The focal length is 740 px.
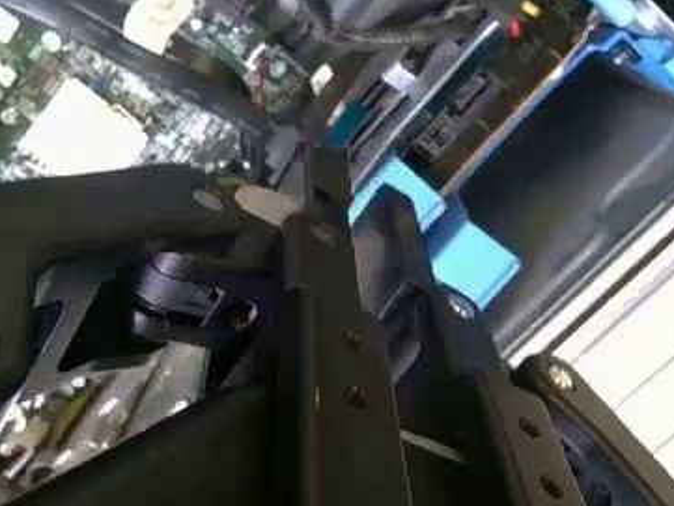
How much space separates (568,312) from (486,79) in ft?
0.231

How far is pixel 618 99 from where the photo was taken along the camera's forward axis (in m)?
0.281

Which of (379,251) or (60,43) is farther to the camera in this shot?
(60,43)

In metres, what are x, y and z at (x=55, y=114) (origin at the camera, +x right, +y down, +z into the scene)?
(-0.127, -0.062, 0.329)

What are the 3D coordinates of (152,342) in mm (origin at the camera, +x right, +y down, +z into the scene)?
(-26, 13, 104)

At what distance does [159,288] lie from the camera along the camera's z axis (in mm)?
102

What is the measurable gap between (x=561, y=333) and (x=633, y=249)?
0.031 metres

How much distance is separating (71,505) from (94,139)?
295 mm

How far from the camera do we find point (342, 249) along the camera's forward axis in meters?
0.114

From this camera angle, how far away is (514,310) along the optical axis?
0.778 feet

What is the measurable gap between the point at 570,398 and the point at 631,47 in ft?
0.493

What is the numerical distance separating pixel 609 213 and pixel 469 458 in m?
0.164

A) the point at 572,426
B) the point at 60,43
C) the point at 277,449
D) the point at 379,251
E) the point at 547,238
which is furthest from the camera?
the point at 60,43

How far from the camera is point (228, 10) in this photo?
31.8cm

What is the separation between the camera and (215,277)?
0.103 metres

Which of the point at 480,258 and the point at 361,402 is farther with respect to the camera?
the point at 480,258

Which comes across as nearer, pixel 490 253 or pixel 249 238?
pixel 249 238

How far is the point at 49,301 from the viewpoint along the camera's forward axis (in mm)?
86

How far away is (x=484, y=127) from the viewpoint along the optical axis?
0.210 meters

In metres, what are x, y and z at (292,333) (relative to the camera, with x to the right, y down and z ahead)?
(-0.006, 0.010, 0.092)

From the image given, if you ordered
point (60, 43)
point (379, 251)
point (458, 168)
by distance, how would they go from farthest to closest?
point (60, 43) > point (458, 168) > point (379, 251)

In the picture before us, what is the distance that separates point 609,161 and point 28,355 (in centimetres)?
22.6

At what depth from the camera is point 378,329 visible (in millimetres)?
98
